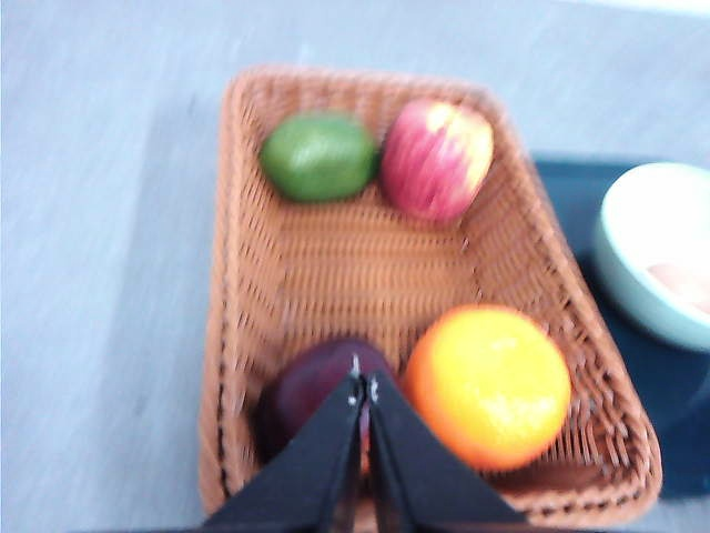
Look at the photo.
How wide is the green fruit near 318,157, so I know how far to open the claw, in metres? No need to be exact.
About 0.08 m.
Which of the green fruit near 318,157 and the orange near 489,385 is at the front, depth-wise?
The orange.
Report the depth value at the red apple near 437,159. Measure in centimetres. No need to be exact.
About 31 cm.
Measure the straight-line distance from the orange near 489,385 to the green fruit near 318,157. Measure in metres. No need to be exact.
About 0.17 m.
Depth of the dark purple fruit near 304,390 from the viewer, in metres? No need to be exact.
About 0.21 m.
